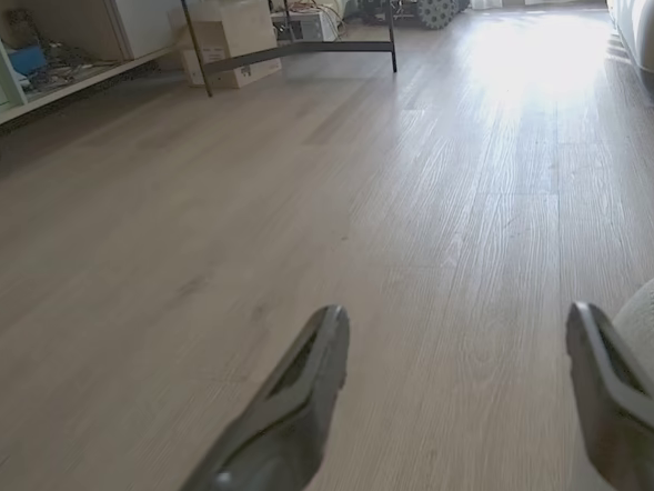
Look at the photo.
The estimated depth of the surface at (209, 84) from the camera is 2.26 m.
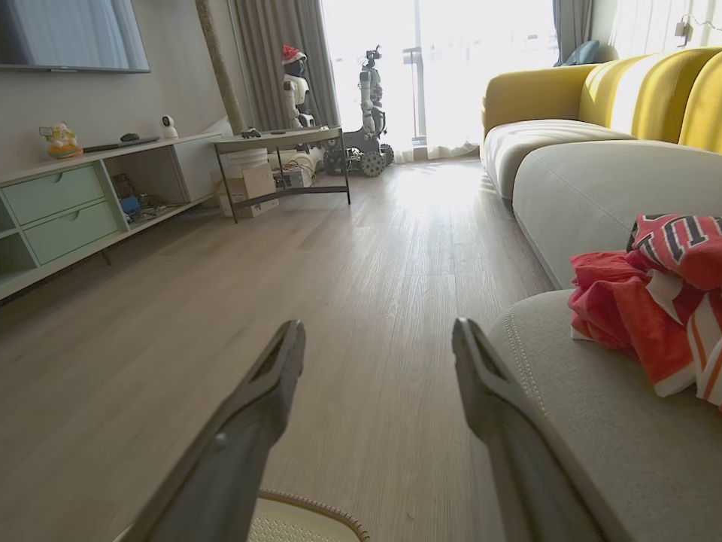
The estimated depth of the surface at (113, 421) from the camera is 0.88 m.
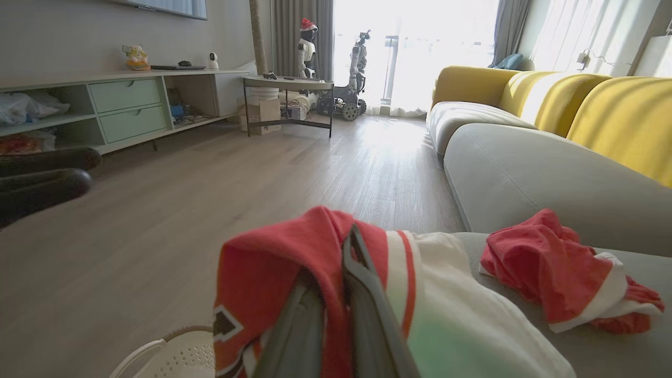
The estimated depth of the small table at (289, 83) from the camera is 2.12 m.
